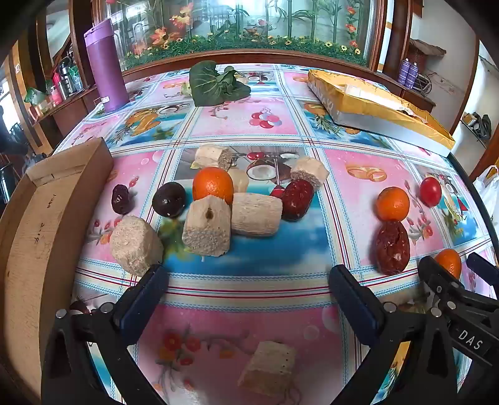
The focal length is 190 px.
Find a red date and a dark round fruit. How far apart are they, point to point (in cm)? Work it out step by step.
Red date: at (297, 199), depth: about 12.6 cm
Dark round fruit: at (168, 199), depth: about 12.7 cm
Difference in the image plane: about 8.9 cm
Depth difference = 12.7 - 12.6 = 0.1 cm
Straight-line distance = sqrt(difference in the image plane^2 + depth difference^2) = sqrt(8.9^2 + 0.1^2) = 8.9 cm
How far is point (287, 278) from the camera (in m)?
0.11
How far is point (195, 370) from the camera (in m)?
0.08
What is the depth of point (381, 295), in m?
0.10
